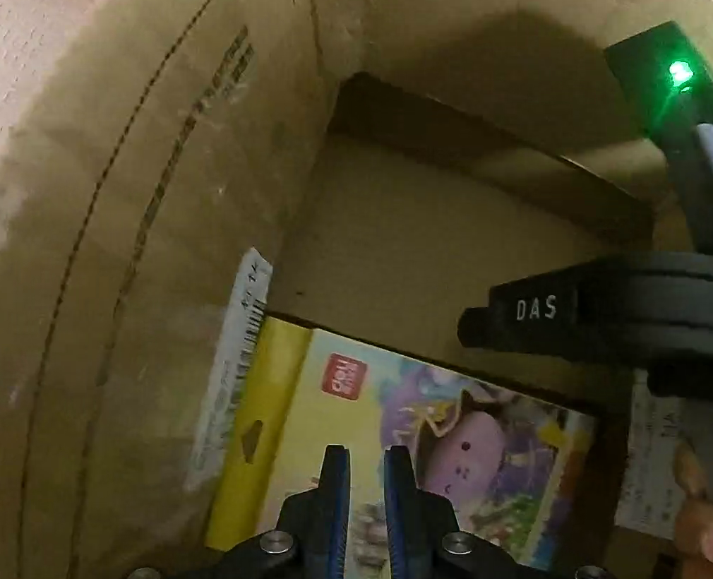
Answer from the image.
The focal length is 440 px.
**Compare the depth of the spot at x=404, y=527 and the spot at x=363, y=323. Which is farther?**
the spot at x=363, y=323

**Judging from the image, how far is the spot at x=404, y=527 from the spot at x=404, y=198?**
0.19 metres

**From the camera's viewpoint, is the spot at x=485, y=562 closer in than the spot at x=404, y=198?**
yes

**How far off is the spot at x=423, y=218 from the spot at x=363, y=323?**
0.07 metres

